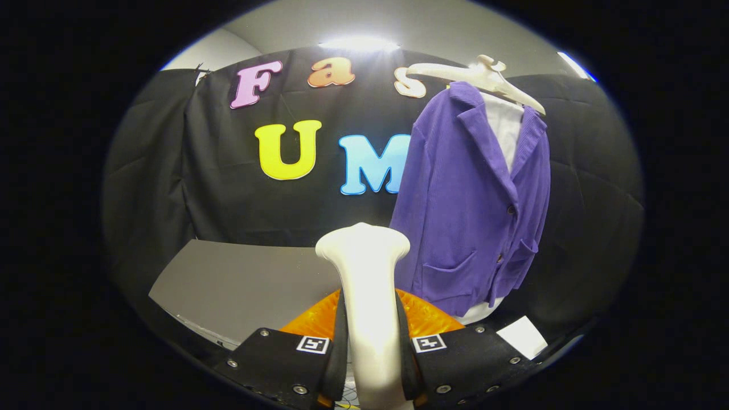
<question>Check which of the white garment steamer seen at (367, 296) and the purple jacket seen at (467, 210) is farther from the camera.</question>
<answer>The purple jacket</answer>
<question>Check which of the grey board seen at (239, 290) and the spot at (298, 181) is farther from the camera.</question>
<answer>The spot at (298, 181)</answer>
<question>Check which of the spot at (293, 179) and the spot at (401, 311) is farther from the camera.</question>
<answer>The spot at (293, 179)</answer>
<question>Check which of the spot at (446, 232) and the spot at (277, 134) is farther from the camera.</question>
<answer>The spot at (277, 134)</answer>
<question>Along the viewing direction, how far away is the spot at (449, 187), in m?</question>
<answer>About 0.287 m</answer>
